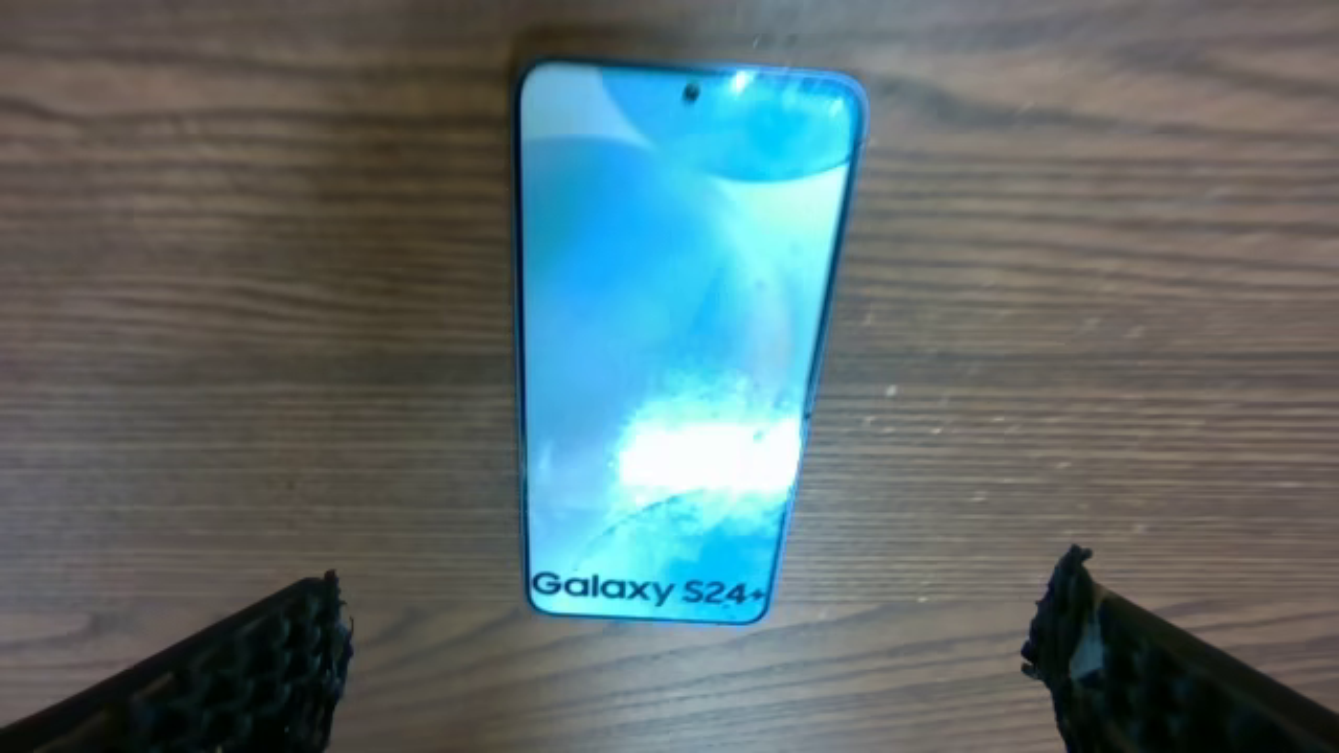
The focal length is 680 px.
Query: Set the gripper width for the phone: how wide is it?
Result: about 75 mm
Query: Depth reading at the phone?
Result: about 147 mm
